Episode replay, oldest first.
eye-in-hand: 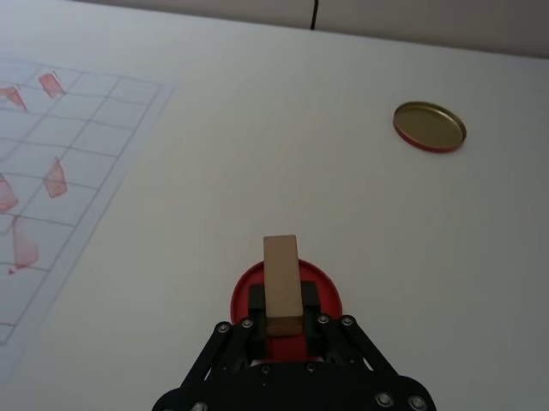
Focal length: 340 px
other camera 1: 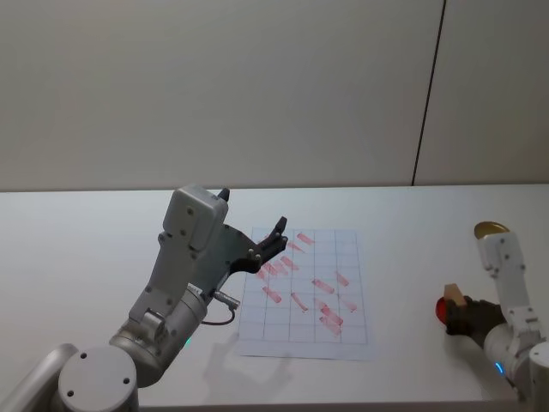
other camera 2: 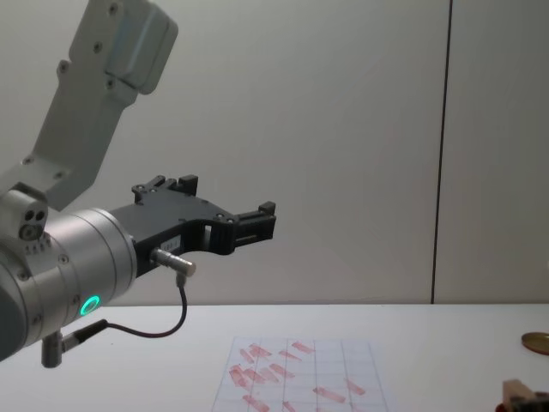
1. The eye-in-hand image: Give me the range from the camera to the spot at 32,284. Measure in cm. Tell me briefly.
It's roughly 20.2 cm from the lens.
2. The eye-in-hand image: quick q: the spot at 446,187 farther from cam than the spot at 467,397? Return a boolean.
True
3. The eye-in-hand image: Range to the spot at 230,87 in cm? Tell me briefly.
Around 31.6 cm.
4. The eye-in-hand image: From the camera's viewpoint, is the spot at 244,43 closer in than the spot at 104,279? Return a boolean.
False
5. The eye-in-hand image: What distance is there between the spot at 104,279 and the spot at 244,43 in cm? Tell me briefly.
About 27.6 cm, straight-line.
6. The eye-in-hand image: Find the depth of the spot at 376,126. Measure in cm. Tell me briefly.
It's roughly 30.3 cm from the lens.
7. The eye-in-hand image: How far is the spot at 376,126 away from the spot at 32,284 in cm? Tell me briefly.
About 28.5 cm apart.
